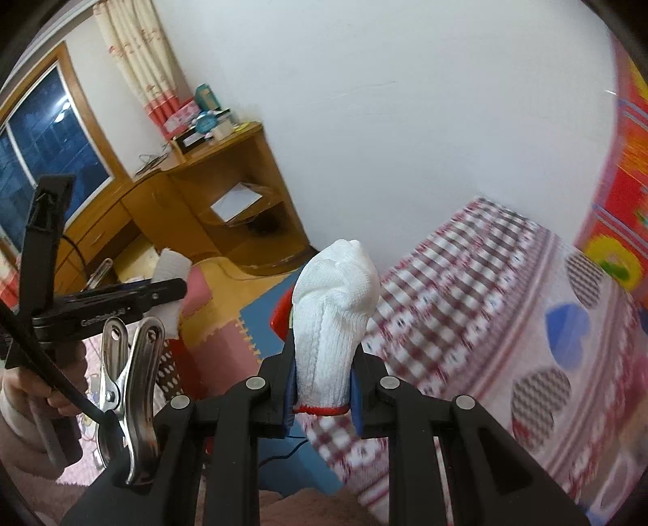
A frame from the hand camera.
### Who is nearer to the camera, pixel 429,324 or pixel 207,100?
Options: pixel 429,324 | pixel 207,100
pixel 429,324

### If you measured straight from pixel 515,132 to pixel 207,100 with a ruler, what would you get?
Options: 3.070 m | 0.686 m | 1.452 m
1.452 m

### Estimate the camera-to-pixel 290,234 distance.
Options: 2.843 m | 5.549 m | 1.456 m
1.456 m

